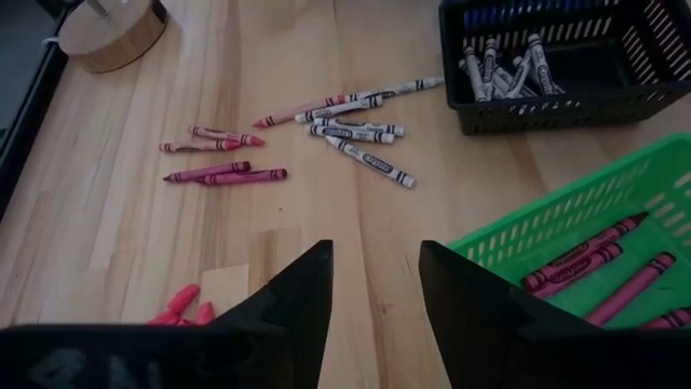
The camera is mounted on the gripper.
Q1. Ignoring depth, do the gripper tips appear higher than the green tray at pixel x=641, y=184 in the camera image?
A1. nope

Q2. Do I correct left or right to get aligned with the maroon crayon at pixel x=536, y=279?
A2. right

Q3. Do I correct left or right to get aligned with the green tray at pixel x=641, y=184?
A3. right

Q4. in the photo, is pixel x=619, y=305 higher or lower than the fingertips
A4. lower

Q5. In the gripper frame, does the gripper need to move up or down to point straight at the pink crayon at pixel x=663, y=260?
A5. down

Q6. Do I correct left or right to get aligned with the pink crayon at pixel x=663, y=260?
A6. right

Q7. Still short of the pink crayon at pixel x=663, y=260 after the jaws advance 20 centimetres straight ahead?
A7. nope

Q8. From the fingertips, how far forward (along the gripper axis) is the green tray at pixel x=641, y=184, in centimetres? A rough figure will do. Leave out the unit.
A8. 11

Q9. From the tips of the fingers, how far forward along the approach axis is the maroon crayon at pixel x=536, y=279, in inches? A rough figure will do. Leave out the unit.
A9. 4

